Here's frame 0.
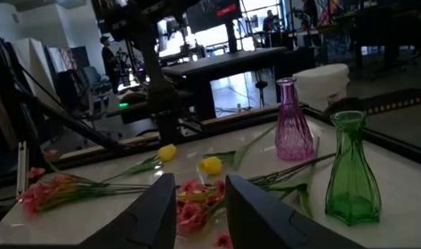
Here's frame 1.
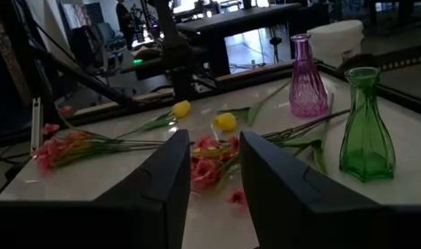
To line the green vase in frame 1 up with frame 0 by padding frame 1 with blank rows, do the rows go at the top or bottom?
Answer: top
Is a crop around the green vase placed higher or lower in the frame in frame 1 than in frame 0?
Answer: higher
